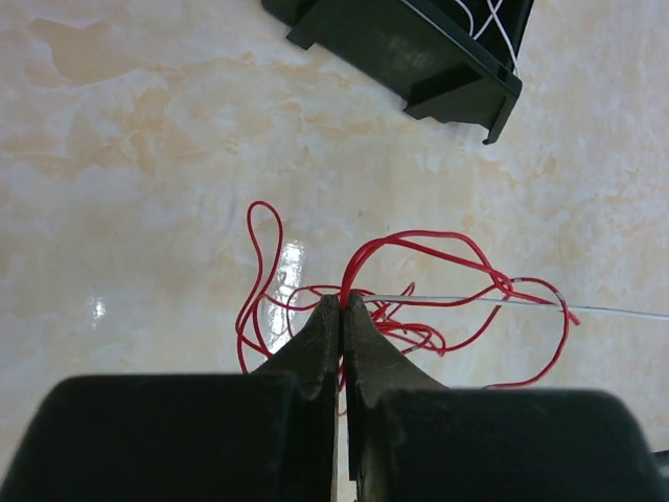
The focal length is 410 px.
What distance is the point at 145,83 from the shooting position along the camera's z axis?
20.3cm

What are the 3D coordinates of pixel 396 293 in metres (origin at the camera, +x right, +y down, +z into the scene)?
(0.039, 0.029, 0.284)

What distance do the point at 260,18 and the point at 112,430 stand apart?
0.247 meters

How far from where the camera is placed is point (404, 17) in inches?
7.54

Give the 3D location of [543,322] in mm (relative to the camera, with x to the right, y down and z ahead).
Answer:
(182, 63, 363)

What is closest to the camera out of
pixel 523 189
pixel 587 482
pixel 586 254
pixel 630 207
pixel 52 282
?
pixel 587 482

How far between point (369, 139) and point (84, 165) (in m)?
0.163

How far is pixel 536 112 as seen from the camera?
0.346 m

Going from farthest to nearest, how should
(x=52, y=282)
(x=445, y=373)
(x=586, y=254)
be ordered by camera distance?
(x=586, y=254) → (x=445, y=373) → (x=52, y=282)

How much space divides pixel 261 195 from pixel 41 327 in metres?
0.125

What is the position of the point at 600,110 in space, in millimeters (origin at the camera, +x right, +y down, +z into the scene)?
(253, -137, 392)

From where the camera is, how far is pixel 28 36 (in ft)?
0.590

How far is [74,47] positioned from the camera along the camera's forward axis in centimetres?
18.8

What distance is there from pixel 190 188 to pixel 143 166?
0.081ft

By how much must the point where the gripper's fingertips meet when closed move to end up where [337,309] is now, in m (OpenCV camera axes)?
(-0.002, -0.002, -0.024)

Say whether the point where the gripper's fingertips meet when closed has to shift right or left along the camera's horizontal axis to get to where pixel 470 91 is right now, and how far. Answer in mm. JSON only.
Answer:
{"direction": "right", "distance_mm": 73}

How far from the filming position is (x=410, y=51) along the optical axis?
8.66 inches

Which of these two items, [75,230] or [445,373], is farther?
[445,373]

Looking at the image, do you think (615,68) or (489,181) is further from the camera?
(615,68)

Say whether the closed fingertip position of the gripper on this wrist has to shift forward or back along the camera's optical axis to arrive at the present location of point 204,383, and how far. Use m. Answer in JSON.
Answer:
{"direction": "back", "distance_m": 0.115}

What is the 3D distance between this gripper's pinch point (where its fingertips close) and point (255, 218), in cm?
10.5

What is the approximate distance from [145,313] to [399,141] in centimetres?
19.0

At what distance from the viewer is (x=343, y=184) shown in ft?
0.852

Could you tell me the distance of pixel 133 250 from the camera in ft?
0.670

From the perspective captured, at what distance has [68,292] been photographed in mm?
192

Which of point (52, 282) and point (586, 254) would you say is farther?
point (586, 254)

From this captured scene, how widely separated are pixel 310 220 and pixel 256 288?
52mm
